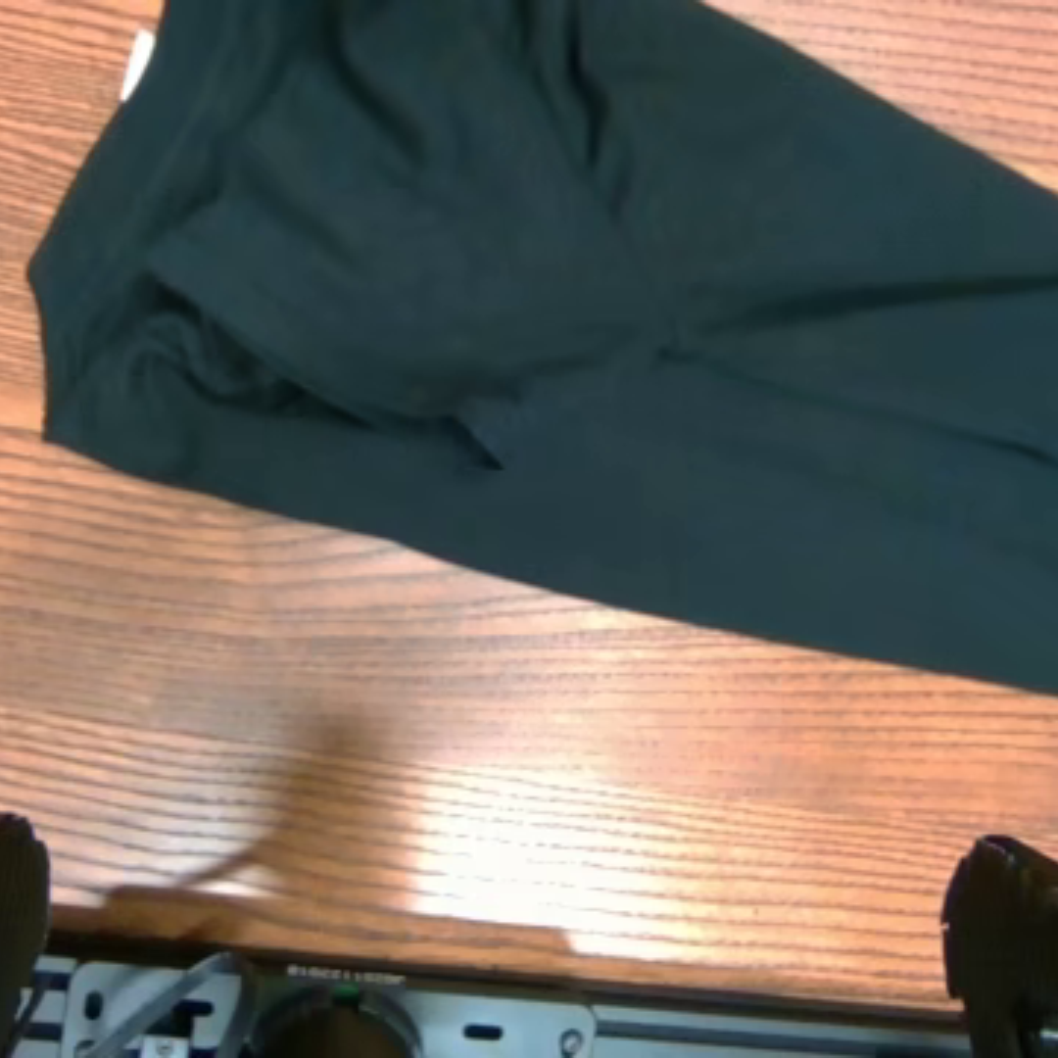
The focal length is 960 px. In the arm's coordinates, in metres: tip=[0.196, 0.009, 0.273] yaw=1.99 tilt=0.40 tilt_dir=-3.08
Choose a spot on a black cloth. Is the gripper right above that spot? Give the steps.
Black cloth: pixel (530, 292)
Spot straight below the gripper: (394, 558)
Gap right in the picture ≈ 0.053 m
Gap up in the picture ≈ 0.104 m
Picture right, in the arm's axes = (cos(yaw), sin(yaw)) = (cos(1.99), sin(1.99)) = (-0.407, 0.913)
Picture up, in the arm's axes = (-sin(yaw), cos(yaw)) = (-0.913, -0.407)
Move = gap right × picture right + gap up × picture up = 0.053 × (-0.407, 0.913) + 0.104 × (-0.913, -0.407) = (-0.117, 0.006) m
Target = tip + move = (0.196, 0.009) + (-0.117, 0.006) = (0.079, 0.015) m
Length of the move = √((-0.117)² + 0.006²) = 0.117 m
Lined up (within 0.02 m)? 0.117 ≥ 0.02, so no
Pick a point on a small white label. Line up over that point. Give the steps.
Small white label: pixel (130, 77)
Spot straight below the gripper: (394, 558)
Gap right in the picture ≈ -0.095 m
Gap up in the picture ≈ 0.177 m
Picture right, in the arm's axes = (cos(yaw), sin(yaw)) = (cos(1.99), sin(1.99)) = (-0.407, 0.913)
Picture up, in the arm's axes = (-sin(yaw), cos(yaw)) = (-0.913, -0.407)
Move = gap right × picture right + gap up × picture up = -0.095 × (-0.407, 0.913) + 0.177 × (-0.913, -0.407) = (-0.123, -0.159) m
Target = tip + move = (0.196, 0.009) + (-0.123, -0.159) = (0.073, -0.150) m
Length of the move = √((-0.123)² + (-0.159)²) = 0.201 m
Lined up before moving (within 0.02 m)? 0.201 ≥ 0.02, so no
